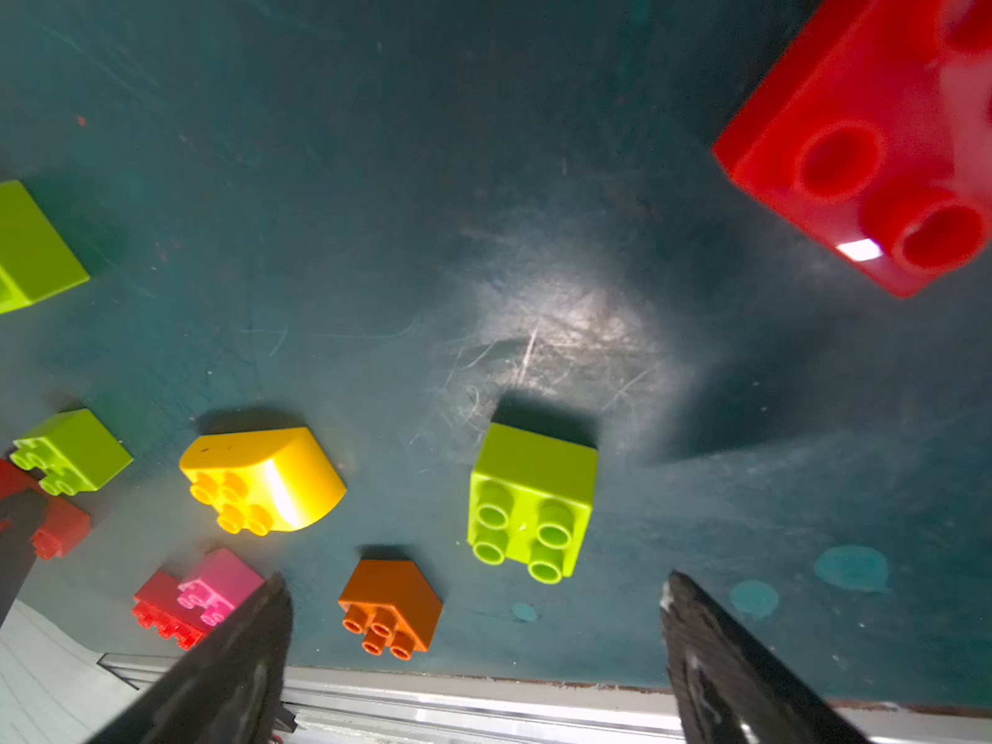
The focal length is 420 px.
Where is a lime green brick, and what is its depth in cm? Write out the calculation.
Pixel: (532, 503)
Opposite edges: (514, 560), (546, 435)
Apparent size = √((546 − 514)² + (560 − 435)²) = 129 px
Real size ≈ 3.5 cm
Distance from the camera = focal length × real size ÷ apparent size = 420 × 3.5 ÷ 129 = 11.4 cm
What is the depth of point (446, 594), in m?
0.183
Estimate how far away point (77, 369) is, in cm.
17.9
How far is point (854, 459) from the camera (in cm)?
9.3
